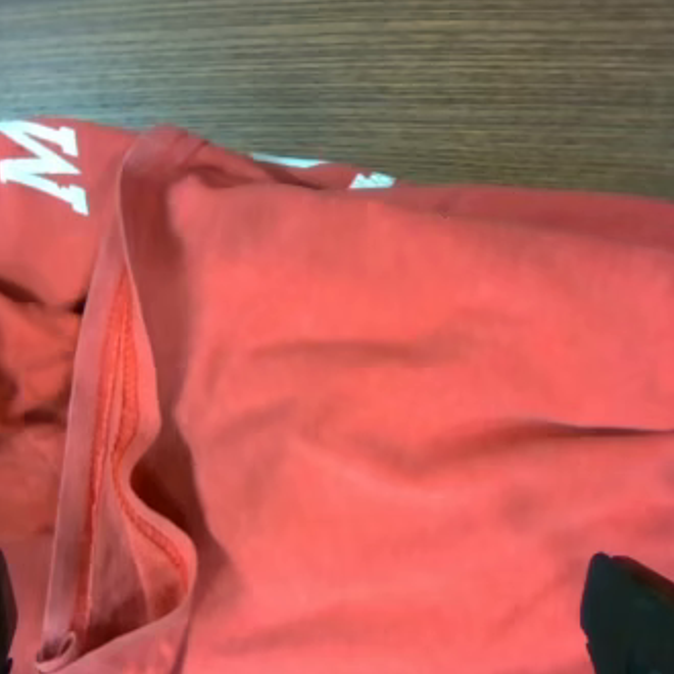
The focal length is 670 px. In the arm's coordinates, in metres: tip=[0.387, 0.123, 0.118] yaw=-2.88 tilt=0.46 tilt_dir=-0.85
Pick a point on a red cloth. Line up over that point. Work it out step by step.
Red cloth: pixel (407, 391)
Where the gripper would land: (390, 451)
Gap right in the image ≈ 0.005 m
Gap up in the image ≈ 0.018 m
Image right, in the arm's axes = (cos(yaw), sin(yaw)) = (cos(-2.88), sin(-2.88)) = (-0.966, -0.259)
Image up, in the arm's axes = (-sin(yaw), cos(yaw)) = (0.259, -0.966)
Move = gap right * image right + gap up * image up = 0.005 * (-0.966, -0.259) + 0.018 * (0.259, -0.966) = (0.000, -0.019) m
Goal = tip + move = (0.387, 0.123) + (0.000, -0.019) = (0.387, 0.104) m
Length of the move = sqrt(0.000^2 + (-0.019)^2) = 0.019 m
Lined up before the move (within 0.02 m)? 0.019 < 0.02, so yes
